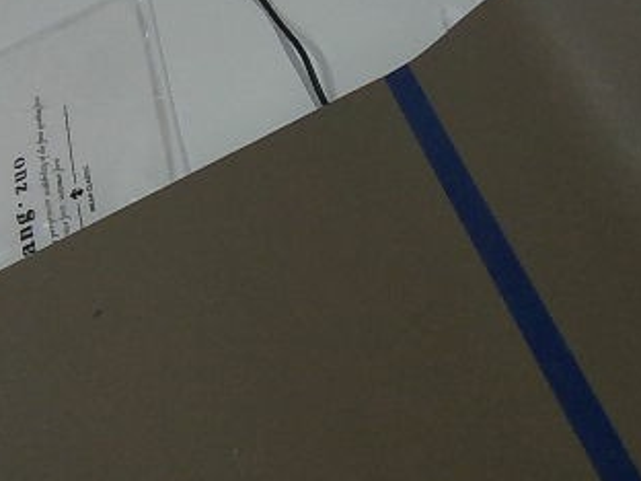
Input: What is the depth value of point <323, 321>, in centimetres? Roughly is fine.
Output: about 31 centimetres
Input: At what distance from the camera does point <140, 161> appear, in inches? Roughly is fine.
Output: about 20 inches
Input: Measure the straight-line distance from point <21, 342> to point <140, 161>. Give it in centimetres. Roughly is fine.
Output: about 18 centimetres
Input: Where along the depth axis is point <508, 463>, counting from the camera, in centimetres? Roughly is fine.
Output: about 27 centimetres
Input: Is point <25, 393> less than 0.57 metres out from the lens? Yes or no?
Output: yes
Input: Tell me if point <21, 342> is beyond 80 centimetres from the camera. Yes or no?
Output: no
